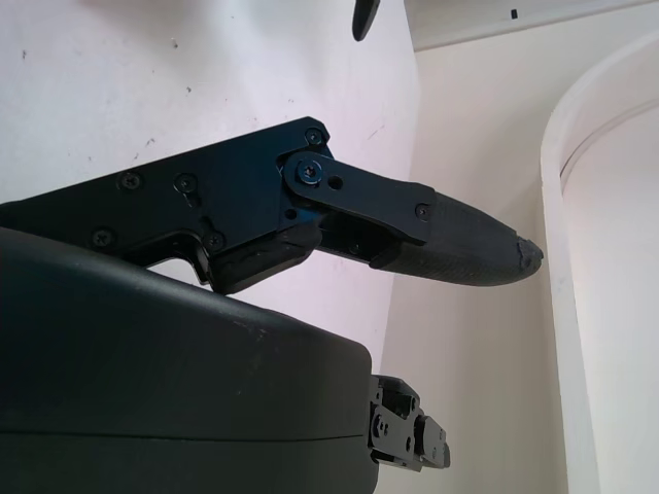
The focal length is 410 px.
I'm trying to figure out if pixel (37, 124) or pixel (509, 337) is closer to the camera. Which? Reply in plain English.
Pixel (37, 124), it seems.

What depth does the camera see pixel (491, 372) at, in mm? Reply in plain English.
Roughly 644 millimetres.

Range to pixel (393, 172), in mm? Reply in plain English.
The camera is 671 millimetres from pixel (393, 172).

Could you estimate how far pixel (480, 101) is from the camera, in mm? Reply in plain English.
That's 1073 millimetres.

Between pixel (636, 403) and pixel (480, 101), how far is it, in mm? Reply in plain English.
It comes to 785 millimetres.

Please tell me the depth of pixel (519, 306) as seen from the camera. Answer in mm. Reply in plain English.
Close to 692 millimetres.

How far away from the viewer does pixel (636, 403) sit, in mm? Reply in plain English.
About 605 millimetres from the camera.

